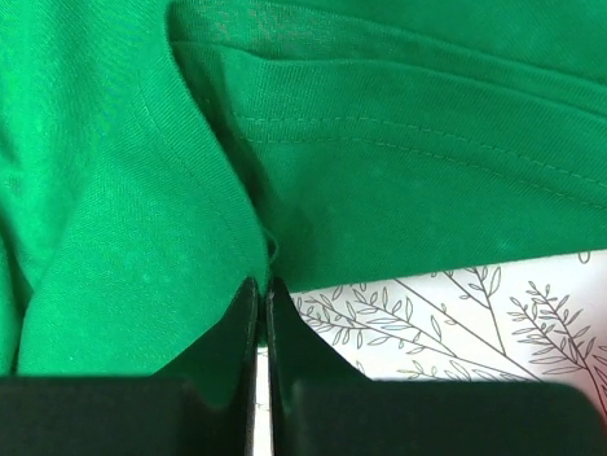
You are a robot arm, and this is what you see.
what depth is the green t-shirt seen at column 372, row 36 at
118mm
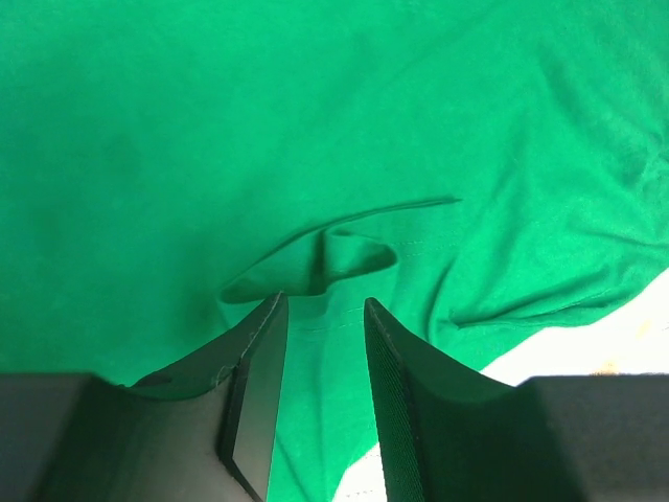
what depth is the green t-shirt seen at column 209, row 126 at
146mm
